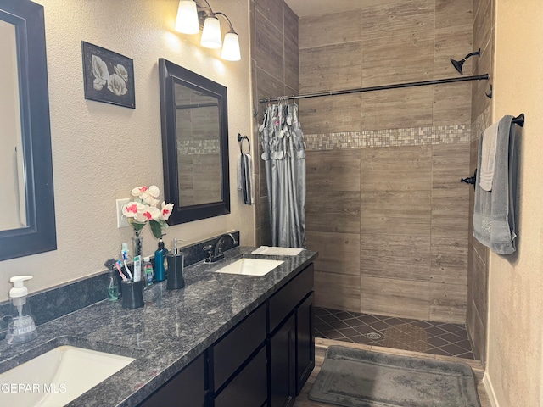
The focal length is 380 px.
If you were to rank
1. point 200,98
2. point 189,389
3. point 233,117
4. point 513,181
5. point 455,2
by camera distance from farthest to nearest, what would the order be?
point 455,2 → point 233,117 → point 200,98 → point 513,181 → point 189,389

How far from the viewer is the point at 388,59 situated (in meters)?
3.42

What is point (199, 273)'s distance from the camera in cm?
191

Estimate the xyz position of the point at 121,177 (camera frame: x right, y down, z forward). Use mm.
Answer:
(-635, -110, 1608)

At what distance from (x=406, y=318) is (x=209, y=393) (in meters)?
2.71

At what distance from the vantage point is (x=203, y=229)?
2219 mm

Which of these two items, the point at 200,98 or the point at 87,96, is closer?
the point at 87,96

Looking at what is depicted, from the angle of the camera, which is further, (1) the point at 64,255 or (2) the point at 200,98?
(2) the point at 200,98

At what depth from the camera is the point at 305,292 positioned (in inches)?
87.3

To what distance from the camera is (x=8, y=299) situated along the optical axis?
3.81ft

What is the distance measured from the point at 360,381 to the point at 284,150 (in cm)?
161

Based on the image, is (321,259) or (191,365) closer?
(191,365)

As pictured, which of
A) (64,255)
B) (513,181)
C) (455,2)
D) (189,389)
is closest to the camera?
(189,389)

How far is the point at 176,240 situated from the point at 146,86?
28.4 inches

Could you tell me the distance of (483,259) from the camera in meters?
2.47

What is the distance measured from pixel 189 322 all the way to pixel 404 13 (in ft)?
10.7

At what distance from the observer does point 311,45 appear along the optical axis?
12.0ft

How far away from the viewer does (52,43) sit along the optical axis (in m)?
1.30

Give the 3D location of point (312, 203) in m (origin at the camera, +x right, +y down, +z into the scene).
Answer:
(0.41, 0.00, 3.74)

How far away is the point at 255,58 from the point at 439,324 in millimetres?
2715

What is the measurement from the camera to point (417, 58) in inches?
131

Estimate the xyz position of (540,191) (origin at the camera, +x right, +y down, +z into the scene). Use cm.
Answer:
(101, -5, 142)

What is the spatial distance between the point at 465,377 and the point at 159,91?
247cm
